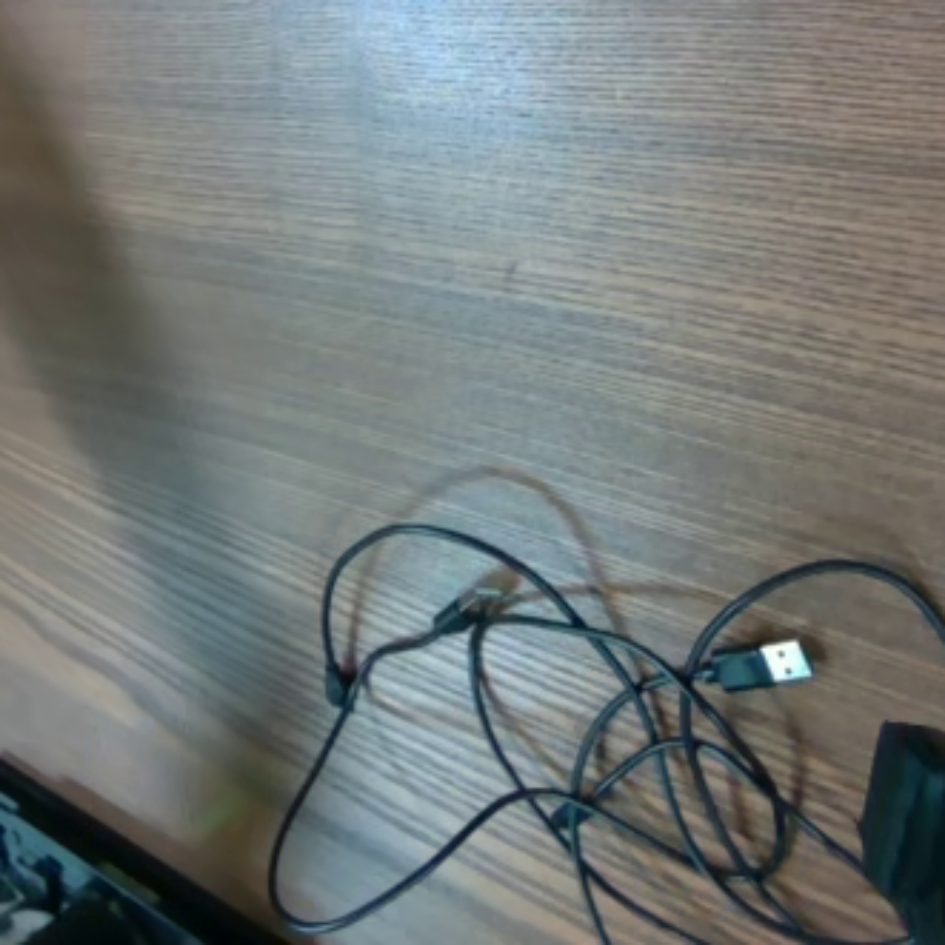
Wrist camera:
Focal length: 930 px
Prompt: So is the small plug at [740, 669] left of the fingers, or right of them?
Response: Right.

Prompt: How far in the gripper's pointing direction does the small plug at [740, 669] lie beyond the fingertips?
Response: About 16.5 cm.

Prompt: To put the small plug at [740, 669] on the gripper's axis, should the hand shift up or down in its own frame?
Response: Down.

